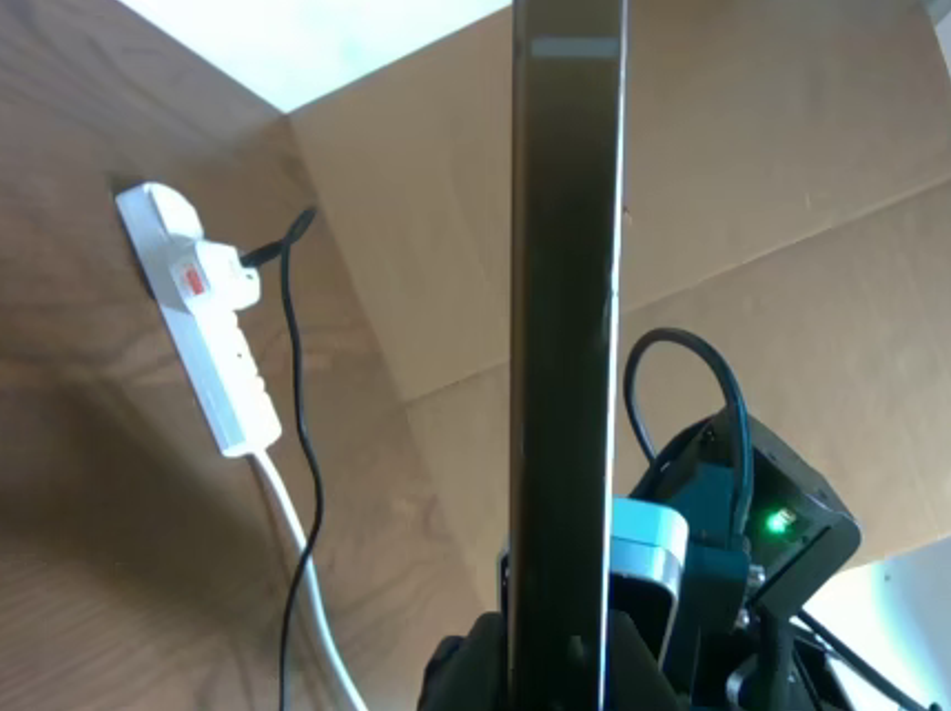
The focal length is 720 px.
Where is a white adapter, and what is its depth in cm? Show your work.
Location: (205, 286)
Edges: (162, 185), (271, 439)
Size in pixels = sqrt((271 - 162)^2 + (439 - 185)^2) = 276 px
True size ≈ 20.0 cm
Distance from the camera = focal length * true size / size in pixels = 720 * 20.0 / 276 = 52.2 cm
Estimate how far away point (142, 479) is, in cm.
43.1
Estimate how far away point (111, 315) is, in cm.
46.1
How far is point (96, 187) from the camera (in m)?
0.493
